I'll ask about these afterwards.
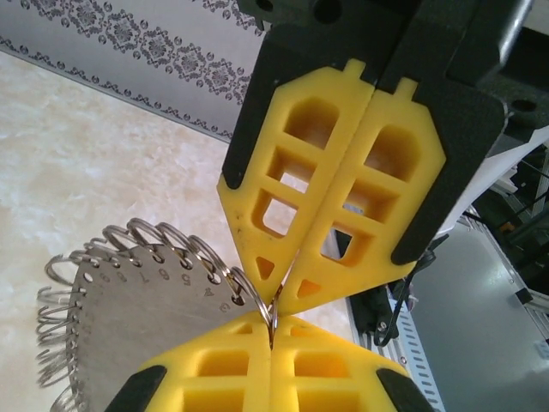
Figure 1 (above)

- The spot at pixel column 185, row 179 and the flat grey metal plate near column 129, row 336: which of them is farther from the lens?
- the spot at pixel column 185, row 179
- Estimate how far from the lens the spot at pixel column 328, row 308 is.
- 465mm
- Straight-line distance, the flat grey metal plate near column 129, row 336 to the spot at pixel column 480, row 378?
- 585mm
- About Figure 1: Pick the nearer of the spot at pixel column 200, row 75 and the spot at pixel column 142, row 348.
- the spot at pixel column 142, row 348
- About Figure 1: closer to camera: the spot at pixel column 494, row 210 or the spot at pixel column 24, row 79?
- the spot at pixel column 24, row 79
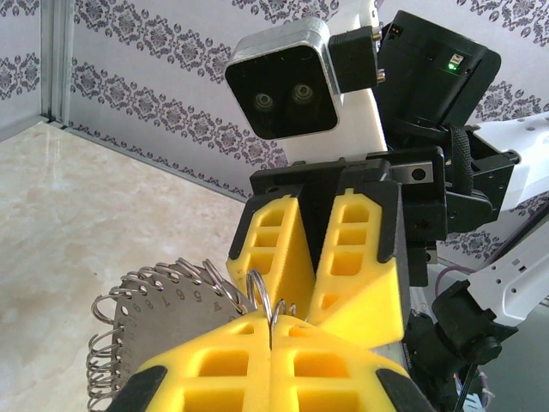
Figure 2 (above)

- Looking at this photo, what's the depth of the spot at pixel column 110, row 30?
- 614mm
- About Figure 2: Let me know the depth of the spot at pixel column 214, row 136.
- 698mm
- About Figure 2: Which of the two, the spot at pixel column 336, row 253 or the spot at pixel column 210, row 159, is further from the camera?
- the spot at pixel column 210, row 159
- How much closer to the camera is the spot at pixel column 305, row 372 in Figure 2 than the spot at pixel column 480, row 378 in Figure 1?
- 440mm
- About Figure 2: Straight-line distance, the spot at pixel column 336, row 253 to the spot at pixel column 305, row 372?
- 52mm
